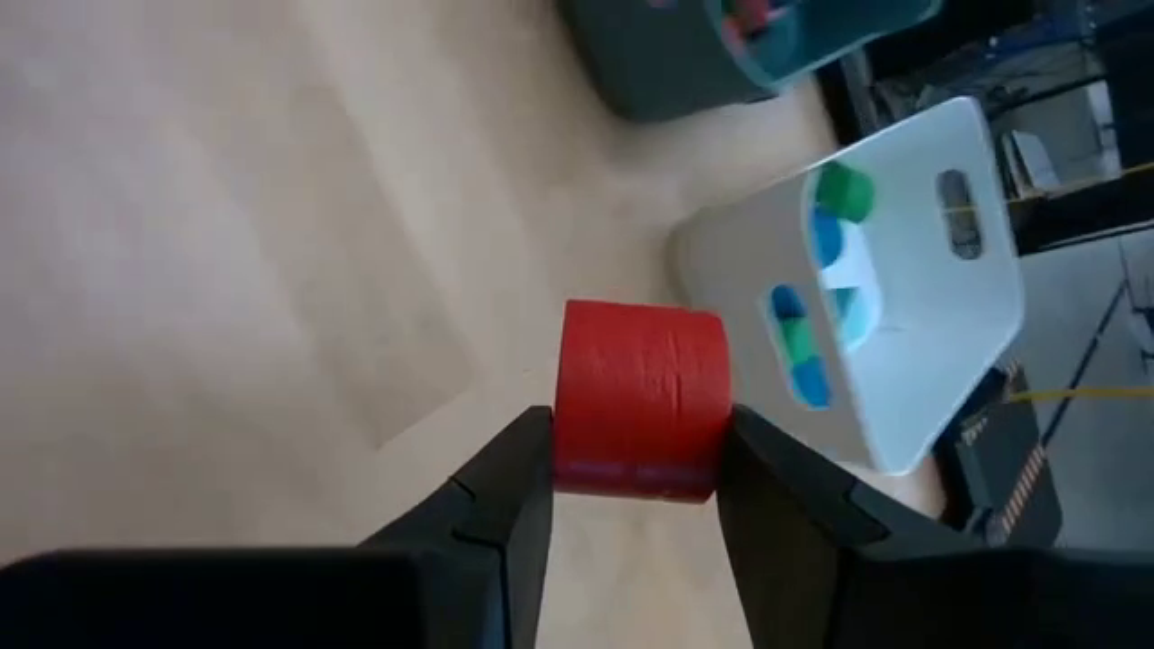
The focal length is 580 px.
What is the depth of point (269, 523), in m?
0.179
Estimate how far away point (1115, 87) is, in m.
2.188
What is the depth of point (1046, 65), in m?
2.177
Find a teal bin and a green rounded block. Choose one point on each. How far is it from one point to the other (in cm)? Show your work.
Teal bin: pixel (675, 65), depth ≈ 22.4 cm
Green rounded block: pixel (842, 182), depth ≈ 32.7 cm
Gap across the image ≈ 11.4 cm
Depth gap = 32.7 - 22.4 = 10.3 cm
Straight-line distance = √(gap across the image² + depth gap²) = √(11.4² + 10.3²) = 15.4 cm
